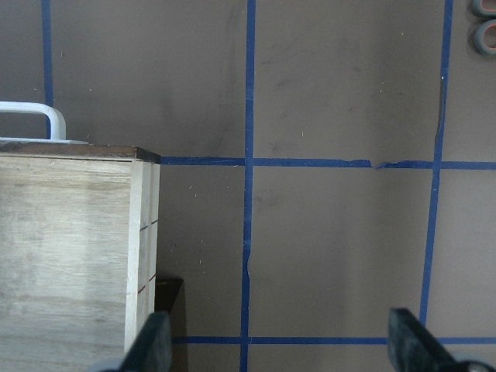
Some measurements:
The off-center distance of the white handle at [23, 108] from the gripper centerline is 20 cm left.
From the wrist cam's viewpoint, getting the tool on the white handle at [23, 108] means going up.
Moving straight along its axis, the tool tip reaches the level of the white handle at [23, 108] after 15 cm.
